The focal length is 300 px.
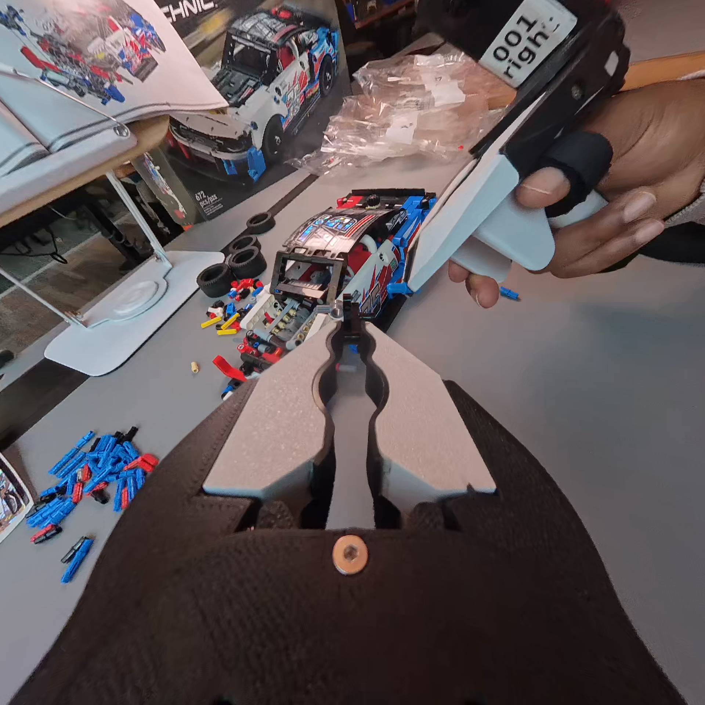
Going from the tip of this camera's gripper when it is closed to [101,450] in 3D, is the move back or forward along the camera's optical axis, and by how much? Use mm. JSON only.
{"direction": "forward", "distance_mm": 98}

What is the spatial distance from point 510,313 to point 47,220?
1.780m

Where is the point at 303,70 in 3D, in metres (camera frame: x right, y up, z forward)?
(-0.084, 0.490, 0.513)

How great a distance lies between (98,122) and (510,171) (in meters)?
0.375

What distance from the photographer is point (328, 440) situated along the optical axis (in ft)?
0.248

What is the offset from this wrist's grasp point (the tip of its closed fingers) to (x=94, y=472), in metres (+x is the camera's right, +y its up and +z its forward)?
(-0.209, -0.112, 0.087)

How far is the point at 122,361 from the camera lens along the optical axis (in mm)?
329

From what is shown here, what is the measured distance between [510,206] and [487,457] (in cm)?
12.4

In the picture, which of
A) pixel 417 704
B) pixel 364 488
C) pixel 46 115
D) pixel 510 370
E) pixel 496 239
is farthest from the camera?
pixel 46 115

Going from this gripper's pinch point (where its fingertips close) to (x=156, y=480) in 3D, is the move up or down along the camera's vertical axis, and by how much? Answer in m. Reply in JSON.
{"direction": "down", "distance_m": 0.043}

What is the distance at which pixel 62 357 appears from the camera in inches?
14.34

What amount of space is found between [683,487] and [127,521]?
22.9cm

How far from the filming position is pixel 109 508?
0.722 feet

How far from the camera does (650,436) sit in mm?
164

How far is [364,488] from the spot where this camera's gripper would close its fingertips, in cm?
10.5

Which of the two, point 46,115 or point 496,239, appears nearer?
point 496,239

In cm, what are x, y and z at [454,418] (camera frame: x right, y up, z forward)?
(2.8, -1.8, 8.2)

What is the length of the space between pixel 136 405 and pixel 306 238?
225mm

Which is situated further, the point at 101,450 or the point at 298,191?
the point at 298,191

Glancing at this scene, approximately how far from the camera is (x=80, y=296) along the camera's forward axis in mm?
2179

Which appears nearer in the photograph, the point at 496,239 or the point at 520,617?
the point at 520,617

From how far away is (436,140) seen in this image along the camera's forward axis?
448 mm

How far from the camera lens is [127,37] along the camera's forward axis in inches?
12.48

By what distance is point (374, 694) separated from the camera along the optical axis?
0.122 feet

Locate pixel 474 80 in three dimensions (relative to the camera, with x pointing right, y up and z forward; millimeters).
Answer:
(182, 407, 442)

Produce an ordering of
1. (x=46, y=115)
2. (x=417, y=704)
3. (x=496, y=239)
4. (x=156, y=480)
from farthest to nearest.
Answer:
(x=46, y=115) → (x=496, y=239) → (x=156, y=480) → (x=417, y=704)

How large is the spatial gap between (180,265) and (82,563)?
37.3cm
